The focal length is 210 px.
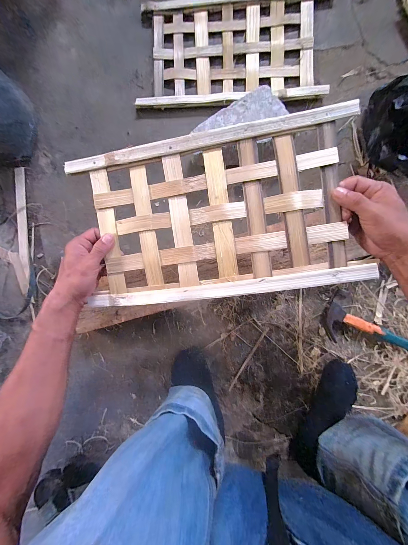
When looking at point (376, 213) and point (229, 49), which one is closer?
point (376, 213)

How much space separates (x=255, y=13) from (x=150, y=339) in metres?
0.753

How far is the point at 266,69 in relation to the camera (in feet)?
1.476

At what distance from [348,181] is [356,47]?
0.404m

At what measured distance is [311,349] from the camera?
1.505ft

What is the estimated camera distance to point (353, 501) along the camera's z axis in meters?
0.305

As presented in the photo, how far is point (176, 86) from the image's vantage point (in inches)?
18.18

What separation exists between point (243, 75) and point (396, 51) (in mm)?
316

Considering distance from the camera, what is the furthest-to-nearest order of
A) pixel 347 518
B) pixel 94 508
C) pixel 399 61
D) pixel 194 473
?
pixel 399 61, pixel 347 518, pixel 194 473, pixel 94 508

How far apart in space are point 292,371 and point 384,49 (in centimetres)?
71.1

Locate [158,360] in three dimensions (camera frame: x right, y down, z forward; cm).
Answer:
(-10.7, 20.7, 48.9)

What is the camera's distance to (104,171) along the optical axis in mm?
312

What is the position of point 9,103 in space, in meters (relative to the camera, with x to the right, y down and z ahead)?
(-0.403, -0.350, 0.429)

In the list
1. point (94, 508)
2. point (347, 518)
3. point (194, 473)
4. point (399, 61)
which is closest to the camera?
point (94, 508)

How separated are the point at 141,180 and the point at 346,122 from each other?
0.456 metres

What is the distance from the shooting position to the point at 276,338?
46.9 centimetres

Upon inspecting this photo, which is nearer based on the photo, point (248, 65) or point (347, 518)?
point (347, 518)

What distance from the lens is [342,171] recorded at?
45.6 cm

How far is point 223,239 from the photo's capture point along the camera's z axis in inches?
11.76

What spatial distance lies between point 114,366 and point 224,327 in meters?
0.282

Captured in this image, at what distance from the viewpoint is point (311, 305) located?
0.461m

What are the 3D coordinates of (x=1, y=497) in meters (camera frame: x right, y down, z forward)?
(-0.213, 0.236, 0.217)

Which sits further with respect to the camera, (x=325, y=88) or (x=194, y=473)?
(x=325, y=88)
